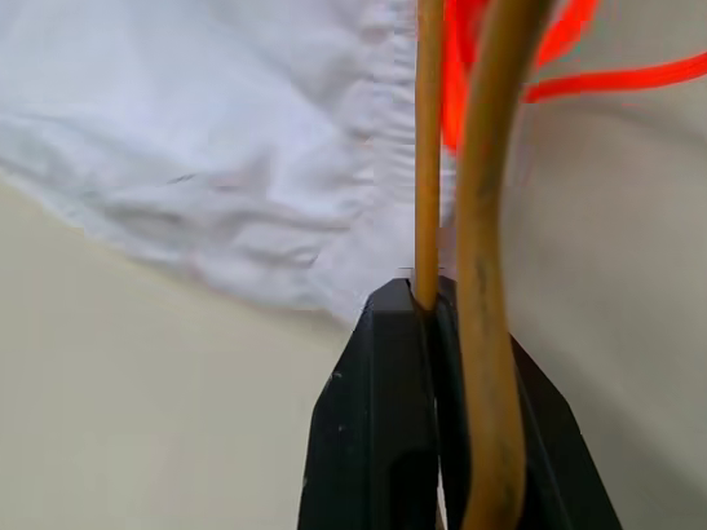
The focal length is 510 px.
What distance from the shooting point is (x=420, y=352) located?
0.226 ft

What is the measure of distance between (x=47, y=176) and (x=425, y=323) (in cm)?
18.6

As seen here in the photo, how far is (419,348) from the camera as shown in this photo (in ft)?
0.228

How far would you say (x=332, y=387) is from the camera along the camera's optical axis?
0.223 feet

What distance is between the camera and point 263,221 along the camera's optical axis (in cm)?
13.6

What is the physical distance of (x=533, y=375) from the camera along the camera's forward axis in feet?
0.224

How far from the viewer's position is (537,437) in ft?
0.205

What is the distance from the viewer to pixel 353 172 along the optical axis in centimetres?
12.5

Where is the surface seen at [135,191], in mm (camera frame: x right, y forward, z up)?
(-75, 176, 25)

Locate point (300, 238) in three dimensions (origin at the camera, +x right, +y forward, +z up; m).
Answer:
(-0.013, 0.132, 0.007)

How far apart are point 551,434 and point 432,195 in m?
0.039

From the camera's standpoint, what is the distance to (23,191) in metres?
0.210

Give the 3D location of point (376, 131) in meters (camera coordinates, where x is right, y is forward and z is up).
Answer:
(0.006, 0.121, 0.032)

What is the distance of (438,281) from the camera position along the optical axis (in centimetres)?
8.0
